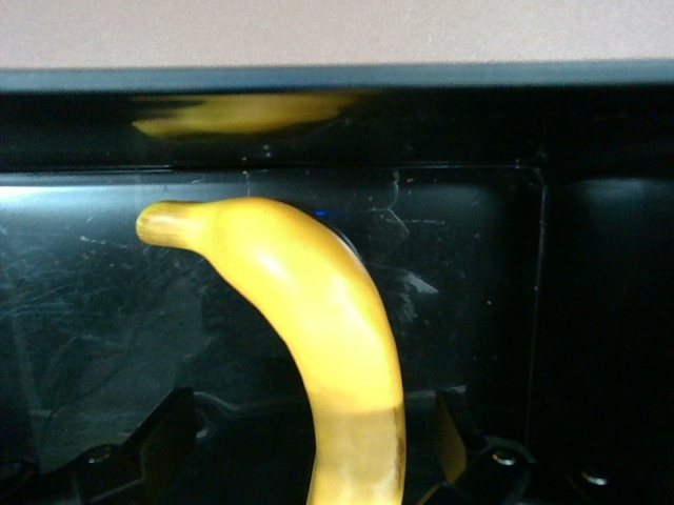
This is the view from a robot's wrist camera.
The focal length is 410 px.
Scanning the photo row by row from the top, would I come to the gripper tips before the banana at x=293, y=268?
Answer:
No.
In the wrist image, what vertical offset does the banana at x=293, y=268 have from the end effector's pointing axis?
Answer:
Up 6.1 centimeters.
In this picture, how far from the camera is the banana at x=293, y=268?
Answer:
About 13.1 centimeters.
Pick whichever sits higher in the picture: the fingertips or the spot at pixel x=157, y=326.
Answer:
The spot at pixel x=157, y=326.
